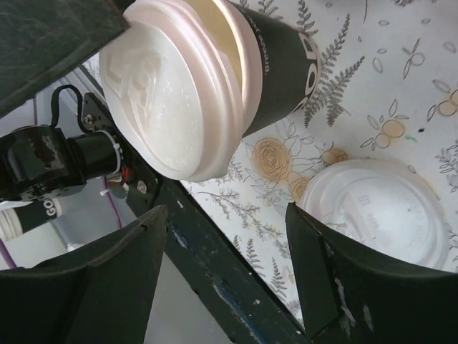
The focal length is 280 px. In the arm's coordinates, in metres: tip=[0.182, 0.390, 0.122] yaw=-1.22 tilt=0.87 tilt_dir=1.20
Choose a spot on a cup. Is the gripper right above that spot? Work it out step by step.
Cup: at (215, 80)
Spot straight below the gripper: (314, 166)
Error right in the image ≈ 0.009 m (measured in the arm's xy plane; from this camera angle, the point appears left of the landing spot)
Error up in the image ≈ 0.066 m
Image right, in the arm's axes = (cos(yaw), sin(yaw)) = (cos(-1.22), sin(-1.22)) = (0.344, -0.939)
Image up, in the arm's axes = (-sin(yaw), cos(yaw)) = (0.939, 0.344)
Move = error right × image right + error up × image up = 0.009 × (0.344, -0.939) + 0.066 × (0.939, 0.344) = (0.065, 0.014) m
Target = tip + move = (0.182, 0.390) + (0.065, 0.014) = (0.247, 0.404) m
Distance to move = √(0.065² + 0.014²) = 0.066 m
Lined up (within 0.02 m)? 0.066 ≥ 0.02, so no
